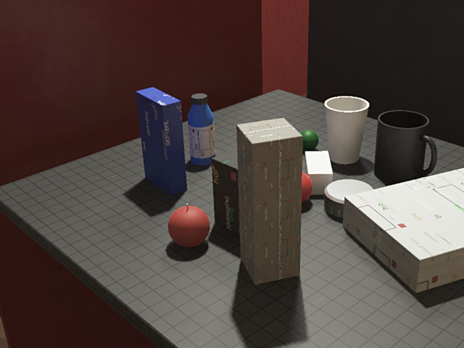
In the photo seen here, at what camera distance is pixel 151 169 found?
1.150m

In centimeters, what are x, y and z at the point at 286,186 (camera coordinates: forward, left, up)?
(81.7, -7.2, -1.7)

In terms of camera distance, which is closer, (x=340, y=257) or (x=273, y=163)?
(x=273, y=163)

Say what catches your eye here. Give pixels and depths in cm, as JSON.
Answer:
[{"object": "ball", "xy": [309, 140], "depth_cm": 124.1}]

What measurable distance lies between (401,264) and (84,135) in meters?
0.766

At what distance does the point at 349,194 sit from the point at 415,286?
225 millimetres

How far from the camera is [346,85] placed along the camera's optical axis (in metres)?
1.600

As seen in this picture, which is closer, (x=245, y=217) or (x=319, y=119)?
(x=245, y=217)

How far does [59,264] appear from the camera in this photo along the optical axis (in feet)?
4.620

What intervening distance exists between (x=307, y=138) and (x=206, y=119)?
0.211 meters

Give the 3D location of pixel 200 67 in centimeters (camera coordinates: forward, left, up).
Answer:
(150.4, 7.7, 26.1)

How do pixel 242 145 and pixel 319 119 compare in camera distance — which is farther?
pixel 319 119

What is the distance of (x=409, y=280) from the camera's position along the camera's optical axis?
85.2 centimetres

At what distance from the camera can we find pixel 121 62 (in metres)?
1.348

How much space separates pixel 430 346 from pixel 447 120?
77.7 centimetres

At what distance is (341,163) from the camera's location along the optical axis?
47.55 inches

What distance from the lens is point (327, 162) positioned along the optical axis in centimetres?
112.0

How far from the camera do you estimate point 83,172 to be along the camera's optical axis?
47.66 inches
